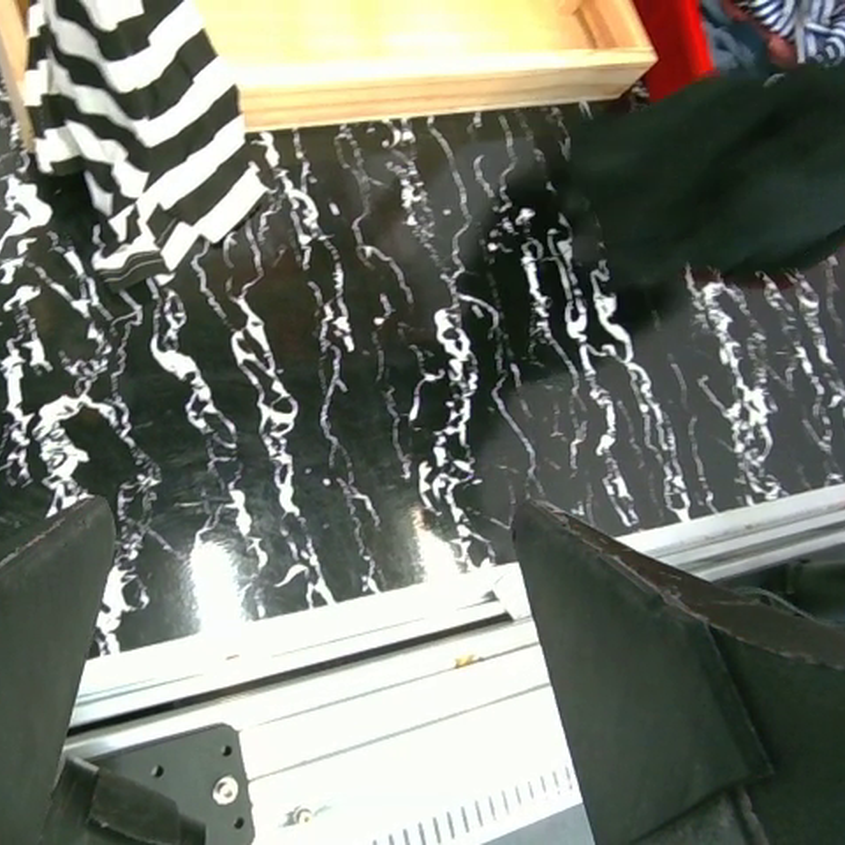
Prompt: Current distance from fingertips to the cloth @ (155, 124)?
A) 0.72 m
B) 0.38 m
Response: B)

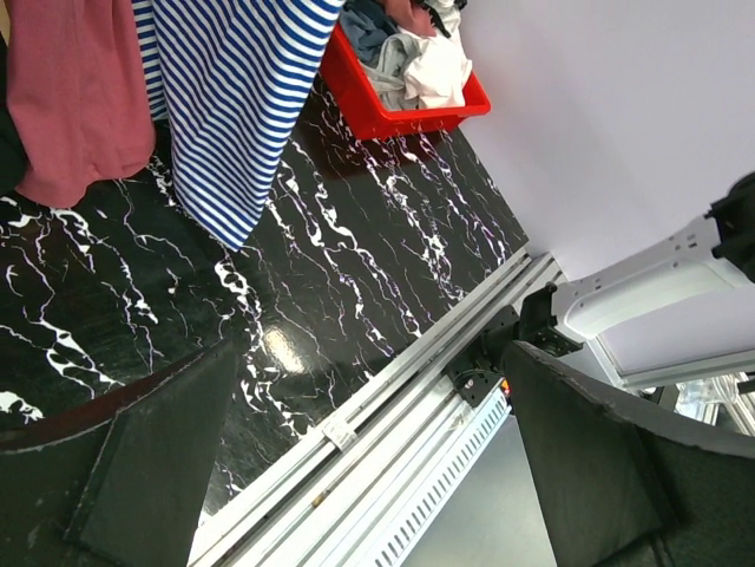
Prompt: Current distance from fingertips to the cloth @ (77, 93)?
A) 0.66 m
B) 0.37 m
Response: B)

